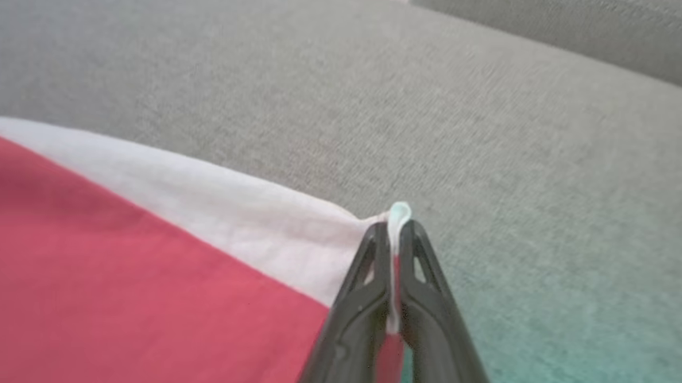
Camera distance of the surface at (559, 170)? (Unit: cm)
13.1 cm
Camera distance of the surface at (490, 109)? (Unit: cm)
15.5 cm
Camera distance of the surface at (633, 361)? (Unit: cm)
8.9 cm
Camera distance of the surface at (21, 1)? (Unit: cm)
25.4 cm
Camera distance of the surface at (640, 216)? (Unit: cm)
11.6 cm
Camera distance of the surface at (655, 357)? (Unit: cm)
8.9 cm
